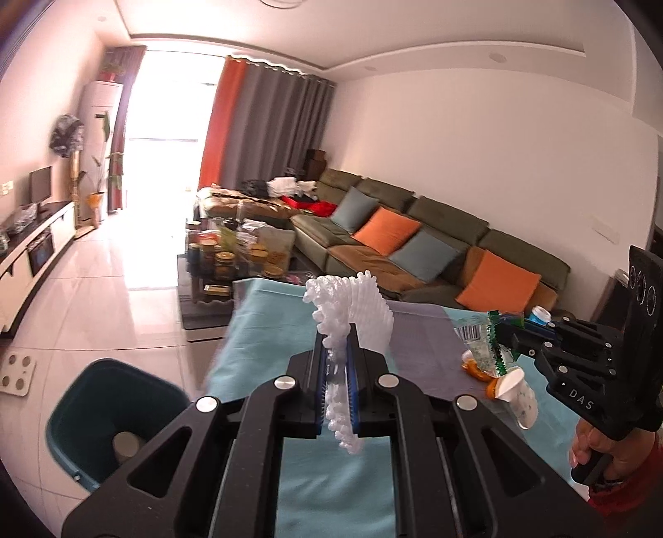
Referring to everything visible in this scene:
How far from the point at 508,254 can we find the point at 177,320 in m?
2.180

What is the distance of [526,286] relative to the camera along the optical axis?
3.942ft

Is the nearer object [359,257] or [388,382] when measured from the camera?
[388,382]

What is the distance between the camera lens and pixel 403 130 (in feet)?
8.047

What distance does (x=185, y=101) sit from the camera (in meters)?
2.590

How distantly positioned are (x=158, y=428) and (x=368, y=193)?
254.4cm

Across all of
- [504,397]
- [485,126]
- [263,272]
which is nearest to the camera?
[504,397]

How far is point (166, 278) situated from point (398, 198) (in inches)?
83.27

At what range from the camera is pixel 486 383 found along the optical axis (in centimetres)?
33.1

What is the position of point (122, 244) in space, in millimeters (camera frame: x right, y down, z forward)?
(-2100, -233, 1869)

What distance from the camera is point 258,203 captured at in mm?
2453

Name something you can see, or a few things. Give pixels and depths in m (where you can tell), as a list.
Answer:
- tipped white paper cup (520,399): 0.237 m
- cluttered coffee table (232,260): 1.029 m
- wrapper (482,339): 0.164 m
- teal trash bin (112,418)
- teal tablecloth (331,488)
- white foam net sleeve (353,305)

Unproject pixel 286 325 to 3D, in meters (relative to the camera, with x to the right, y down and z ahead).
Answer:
(-0.069, 0.084, 0.365)

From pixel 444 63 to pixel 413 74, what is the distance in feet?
1.666

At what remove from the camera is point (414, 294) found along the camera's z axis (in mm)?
1413

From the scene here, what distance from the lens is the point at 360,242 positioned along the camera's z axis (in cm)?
210.0

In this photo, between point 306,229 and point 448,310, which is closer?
point 448,310

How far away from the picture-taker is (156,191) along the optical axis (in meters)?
3.036
